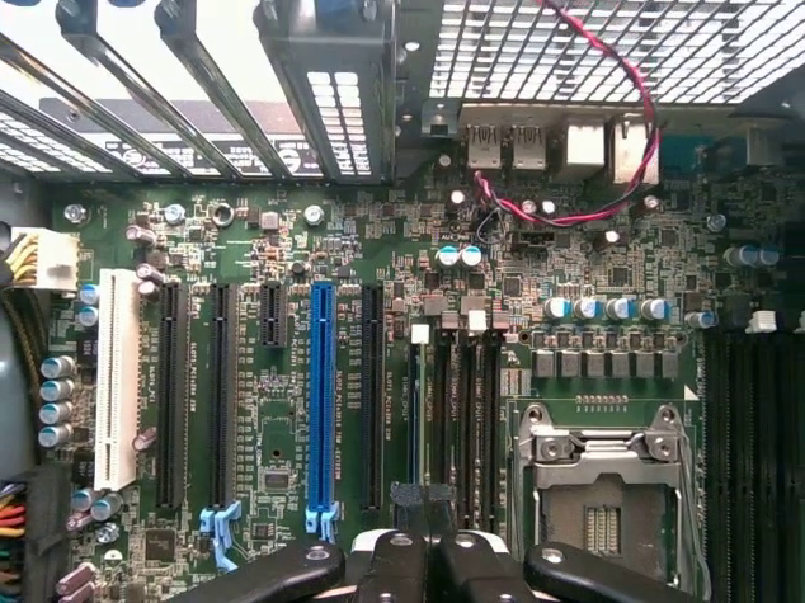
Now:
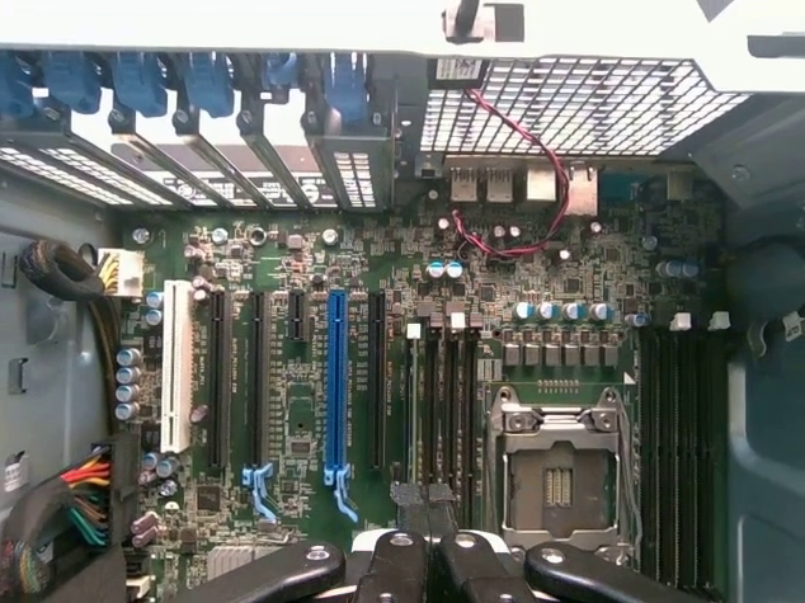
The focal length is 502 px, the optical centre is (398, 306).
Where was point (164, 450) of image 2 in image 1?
[98, 486]
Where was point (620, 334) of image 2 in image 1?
[679, 337]
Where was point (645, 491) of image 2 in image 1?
[713, 537]
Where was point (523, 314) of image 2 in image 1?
[559, 312]
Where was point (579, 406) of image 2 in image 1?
[629, 429]
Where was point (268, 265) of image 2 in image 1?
[236, 251]
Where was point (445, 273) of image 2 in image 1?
[459, 260]
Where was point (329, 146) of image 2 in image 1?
[299, 57]
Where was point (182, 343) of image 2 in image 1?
[123, 349]
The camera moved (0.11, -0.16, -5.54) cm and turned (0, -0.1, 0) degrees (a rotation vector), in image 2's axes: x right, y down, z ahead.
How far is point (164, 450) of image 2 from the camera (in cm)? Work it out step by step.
In image 1: (98, 486)
Lens distortion: small
Corrected for the turn = (98, 486) rotated by (0, 0.1, 0) degrees = (99, 486)
Disparity in x = 99 - 164 = -65 px
Pixels from centre = 99 - 398 = -299 px
Depth = (focal length · move right - pixels from centre · move ahead) / disparity = (502 · 0.11 - (-299) · (-5.54)) / (-65) = (55.22 - 1656.46) / (-65) = -1601.24 / (-65) = 24.6 cm
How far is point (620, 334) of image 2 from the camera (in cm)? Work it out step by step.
In image 1: (679, 337)
Lens distortion: small
Corrected for the turn = (679, 337) rotated by (0, 0.1, 0) degrees = (680, 337)
Disparity in x = 680 - 620 = 60 px
Pixels from centre = 680 - 398 = 282 px
Depth = (focal length · move right - pixels from centre · move ahead) / disparity = (502 · 0.11 - 282 · (-5.54)) / 60 = (55.22 - (-1562.28)) / 60 = 1617.5 / 60 = 27.0 cm
